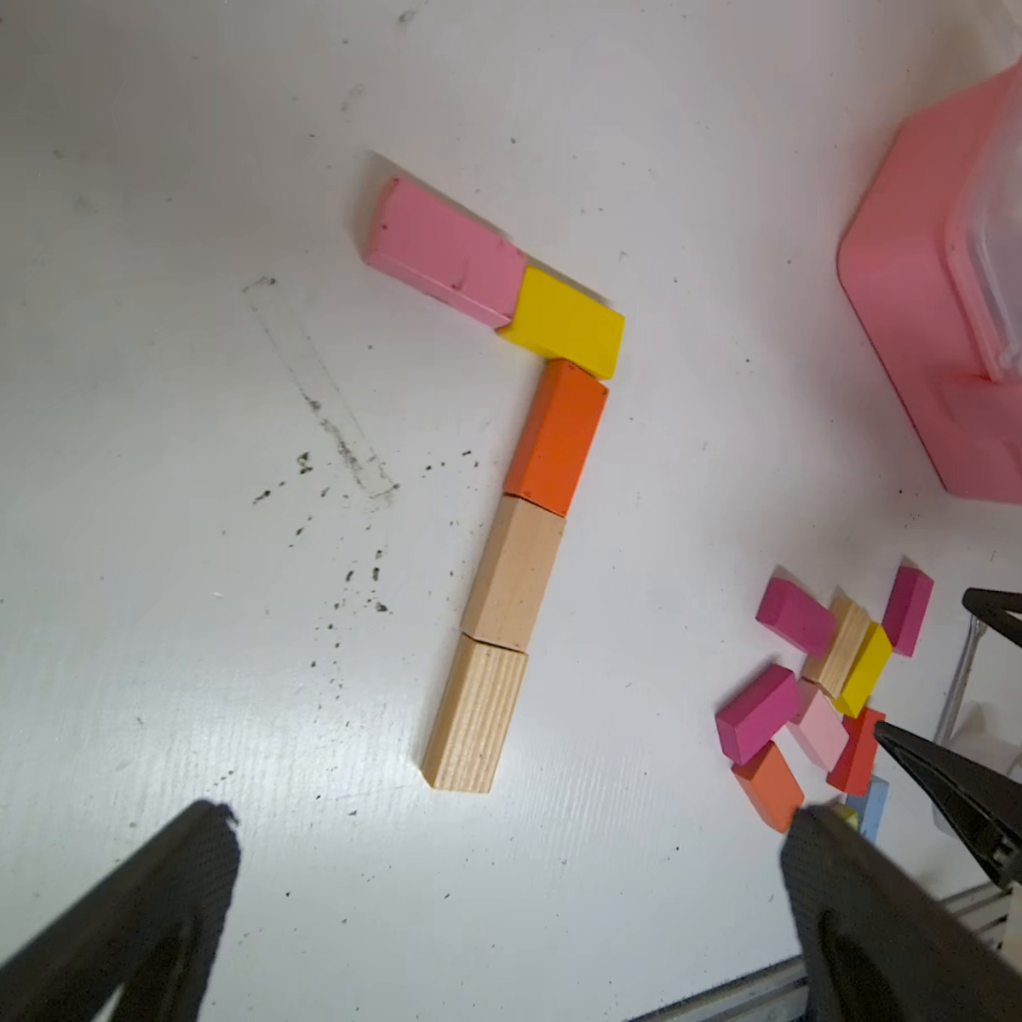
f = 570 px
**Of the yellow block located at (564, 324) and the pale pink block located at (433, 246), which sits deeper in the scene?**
The yellow block is deeper.

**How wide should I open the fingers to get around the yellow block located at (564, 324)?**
Maybe 30 mm.

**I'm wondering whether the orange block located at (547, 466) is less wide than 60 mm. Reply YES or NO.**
YES

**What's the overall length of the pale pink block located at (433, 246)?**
I'd guess 61 mm.

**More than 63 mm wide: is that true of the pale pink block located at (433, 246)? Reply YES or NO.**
NO

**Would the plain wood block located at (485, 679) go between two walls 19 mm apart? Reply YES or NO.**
NO

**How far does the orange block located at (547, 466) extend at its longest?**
It measures roughly 60 mm.

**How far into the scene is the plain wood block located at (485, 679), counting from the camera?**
Around 245 mm.

